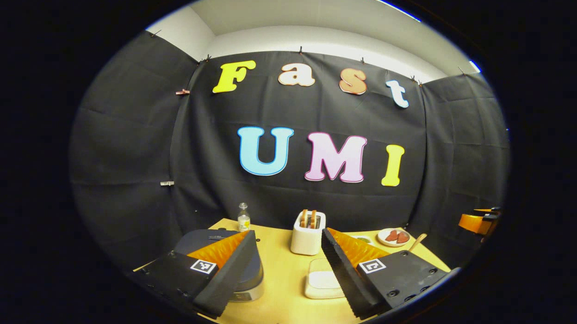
The distance between the camera and the spot at column 381, row 81 comes out to 28.3 inches.
The distance between the camera and the spot at column 181, row 95 comes out to 31.7 inches.
The distance between the camera and the spot at column 358, row 262 comes out to 2.4 inches.
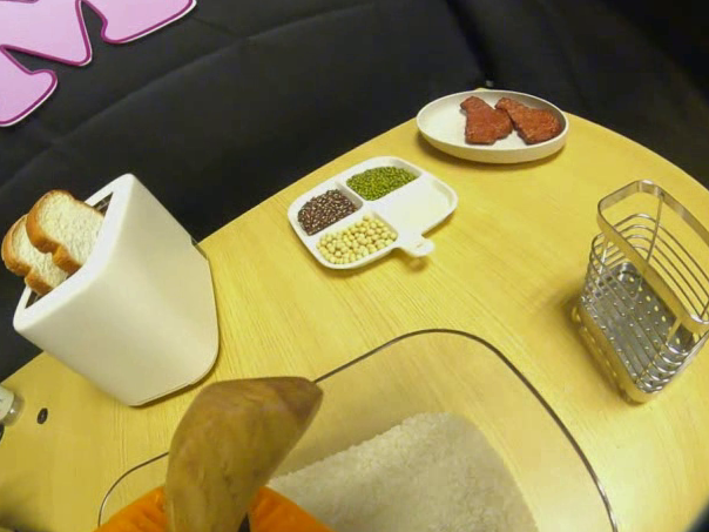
The distance between the camera and the rice at column 416, row 496 comes out to 7.5 inches.
The distance between the camera and the toaster at column 134, row 312 comes out to 9.1 inches.
The distance between the camera and the spot at column 510, row 288 comes out to 11.6 inches.
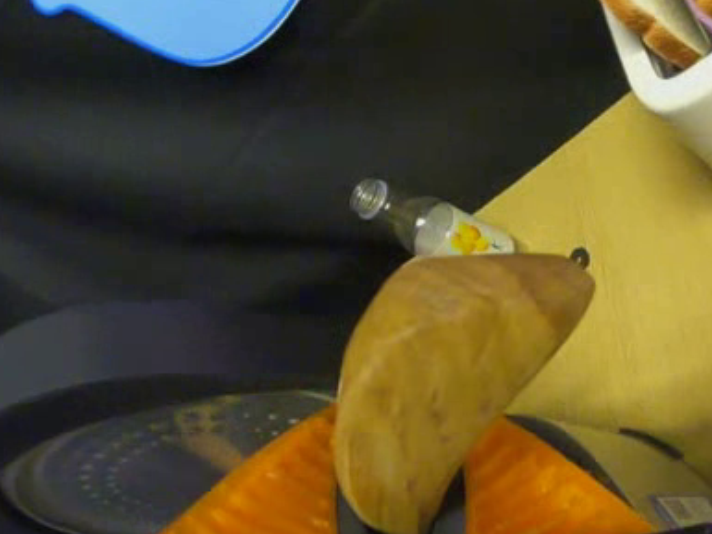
The distance between the camera and the spot at column 54, row 187 comes out to 32.8 inches.
The distance between the camera and the spot at column 687, row 292 comes out to 16.7 inches.
The distance between the camera and the spot at column 285, row 30 comes out to 22.1 inches.
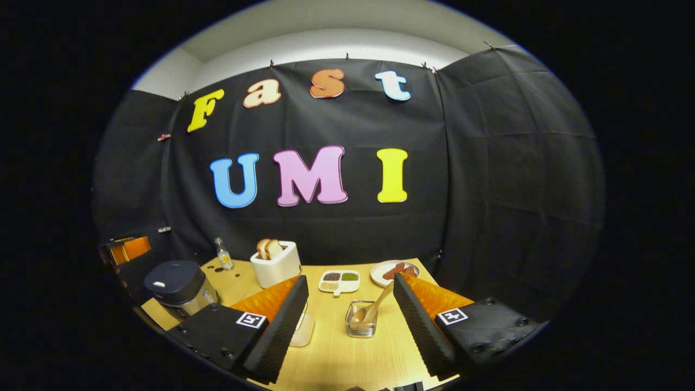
The distance between the camera and the white toaster at column 276, row 260 comes out to 21.5 inches.
The distance between the camera and the small bottle at column 221, row 254 comes out to 24.8 inches.
The distance between the camera and the spot at column 277, row 298 comes out to 3.6 inches.
